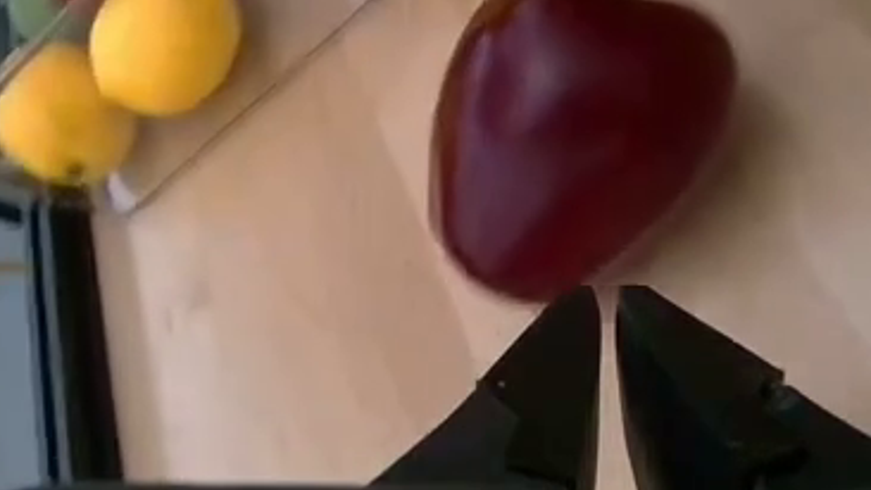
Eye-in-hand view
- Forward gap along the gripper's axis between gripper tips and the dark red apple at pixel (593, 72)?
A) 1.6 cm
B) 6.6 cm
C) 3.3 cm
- B) 6.6 cm
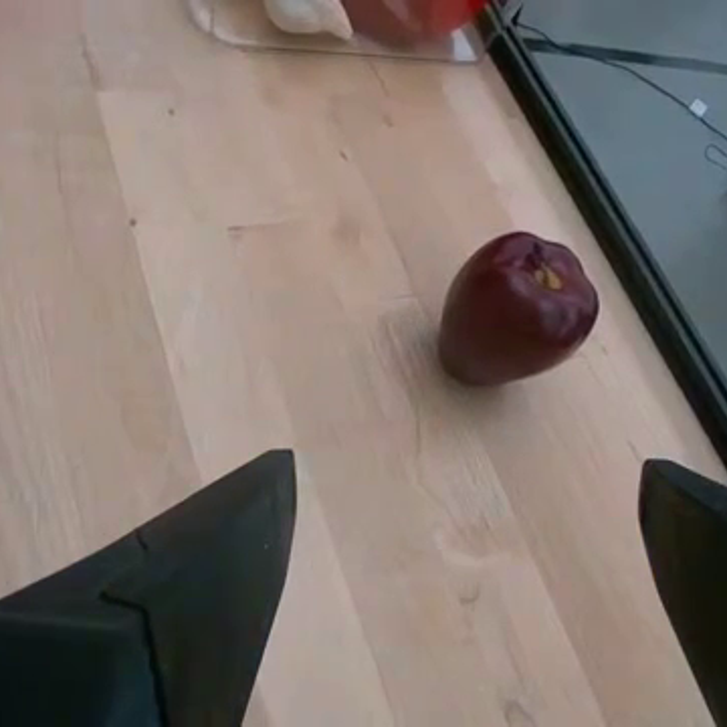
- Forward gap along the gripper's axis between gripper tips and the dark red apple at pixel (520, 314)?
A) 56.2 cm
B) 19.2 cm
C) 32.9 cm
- B) 19.2 cm
